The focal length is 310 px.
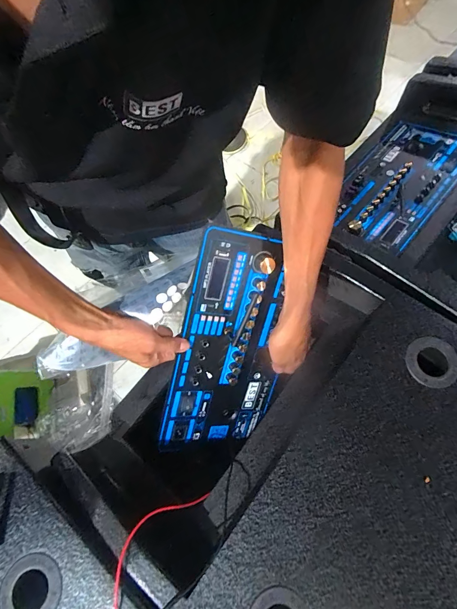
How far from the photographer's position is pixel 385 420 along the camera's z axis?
1.295 ft

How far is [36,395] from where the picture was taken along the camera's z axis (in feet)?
3.259

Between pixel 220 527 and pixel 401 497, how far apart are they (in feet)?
0.738

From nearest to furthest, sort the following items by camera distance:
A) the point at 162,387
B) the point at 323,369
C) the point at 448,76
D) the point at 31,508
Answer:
the point at 31,508 < the point at 323,369 < the point at 162,387 < the point at 448,76

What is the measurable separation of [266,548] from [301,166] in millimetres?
431

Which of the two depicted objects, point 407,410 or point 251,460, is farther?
point 251,460

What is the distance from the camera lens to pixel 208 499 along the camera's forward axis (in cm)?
43.0

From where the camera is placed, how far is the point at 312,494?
369 mm

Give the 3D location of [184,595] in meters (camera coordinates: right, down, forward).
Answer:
(-0.048, 0.312, 0.335)

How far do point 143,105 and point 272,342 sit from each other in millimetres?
328

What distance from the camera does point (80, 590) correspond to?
344 millimetres

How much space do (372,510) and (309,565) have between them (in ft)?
0.303

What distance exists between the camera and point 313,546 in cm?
34.9

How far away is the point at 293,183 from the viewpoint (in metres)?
0.364

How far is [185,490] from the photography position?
483mm

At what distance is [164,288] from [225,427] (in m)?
0.268

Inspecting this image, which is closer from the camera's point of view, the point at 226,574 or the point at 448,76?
the point at 226,574

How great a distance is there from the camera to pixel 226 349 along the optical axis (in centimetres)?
47.5

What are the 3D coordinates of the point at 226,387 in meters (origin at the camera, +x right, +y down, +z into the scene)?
(-0.002, 0.134, 0.506)

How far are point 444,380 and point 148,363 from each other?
388 mm

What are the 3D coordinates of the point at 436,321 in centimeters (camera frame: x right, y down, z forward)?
(29.1, 2.4, 43.8)

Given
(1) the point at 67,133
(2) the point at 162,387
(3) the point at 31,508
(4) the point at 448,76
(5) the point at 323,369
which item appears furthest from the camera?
(4) the point at 448,76
